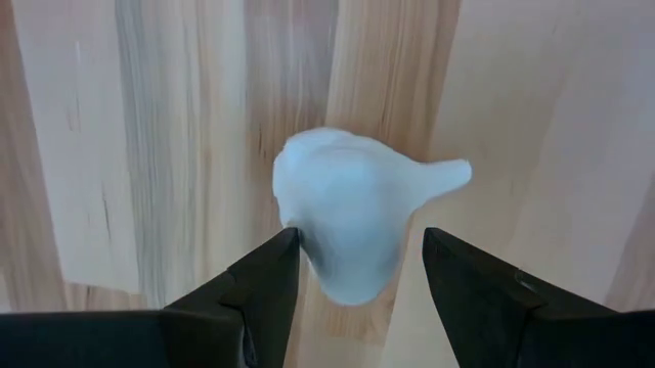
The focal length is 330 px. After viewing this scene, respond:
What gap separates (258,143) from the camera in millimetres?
144

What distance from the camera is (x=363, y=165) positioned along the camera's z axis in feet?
0.356

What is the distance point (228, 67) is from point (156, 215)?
0.079 m

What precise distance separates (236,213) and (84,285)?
0.100m

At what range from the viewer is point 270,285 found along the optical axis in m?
0.074

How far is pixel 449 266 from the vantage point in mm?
86

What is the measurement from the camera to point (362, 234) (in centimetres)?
11.0

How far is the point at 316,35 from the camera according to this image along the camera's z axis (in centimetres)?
12.8

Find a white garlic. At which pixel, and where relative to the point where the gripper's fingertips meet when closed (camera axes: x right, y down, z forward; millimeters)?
(352, 225), offset (-3, -7, 0)

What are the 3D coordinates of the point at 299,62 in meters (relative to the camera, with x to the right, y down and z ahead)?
(-0.012, -0.050, 0.132)

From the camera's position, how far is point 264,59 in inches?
5.21

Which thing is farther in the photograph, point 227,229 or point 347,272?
point 227,229

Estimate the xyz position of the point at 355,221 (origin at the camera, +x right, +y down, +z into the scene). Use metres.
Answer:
(0.008, 0.011, 0.109)

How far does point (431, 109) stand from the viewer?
5.25 inches

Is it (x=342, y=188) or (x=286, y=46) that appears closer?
(x=342, y=188)

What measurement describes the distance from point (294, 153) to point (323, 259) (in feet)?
0.126

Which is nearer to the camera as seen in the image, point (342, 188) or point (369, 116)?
point (342, 188)

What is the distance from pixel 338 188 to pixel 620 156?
11.8cm
